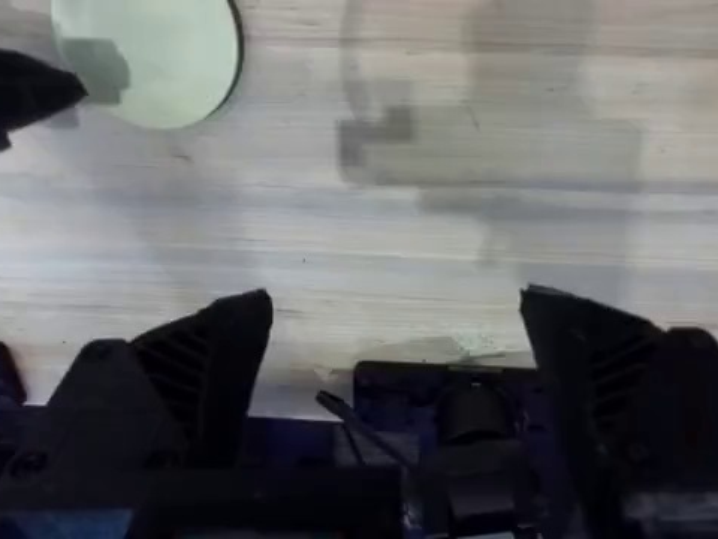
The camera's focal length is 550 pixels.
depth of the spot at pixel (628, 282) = 39.5 centimetres.
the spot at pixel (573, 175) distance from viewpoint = 36.2 centimetres.
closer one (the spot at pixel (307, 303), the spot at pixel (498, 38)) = The spot at pixel (498, 38).
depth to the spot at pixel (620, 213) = 37.1 centimetres.
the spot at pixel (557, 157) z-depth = 35.8 centimetres.
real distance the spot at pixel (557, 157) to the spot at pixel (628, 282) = 11.4 centimetres.
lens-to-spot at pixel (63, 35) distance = 35.2 centimetres.
